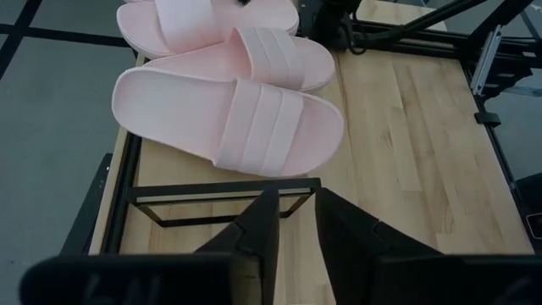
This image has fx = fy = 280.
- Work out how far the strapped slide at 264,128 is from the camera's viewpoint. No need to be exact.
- 12 inches.
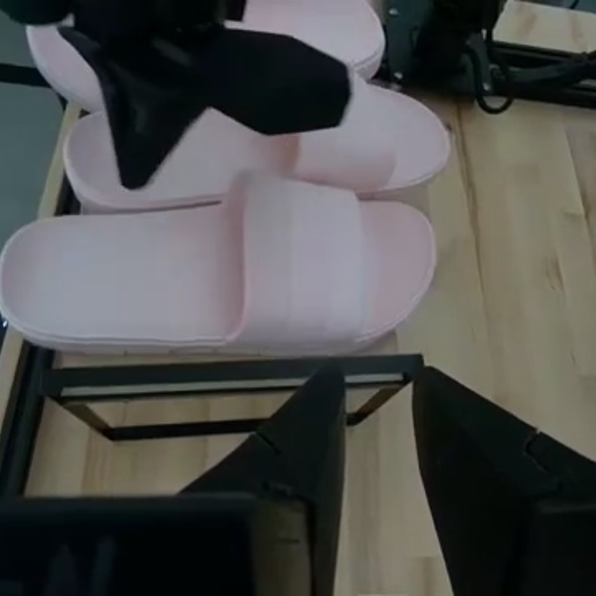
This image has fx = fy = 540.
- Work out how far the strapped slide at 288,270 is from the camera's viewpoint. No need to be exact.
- 11 inches.
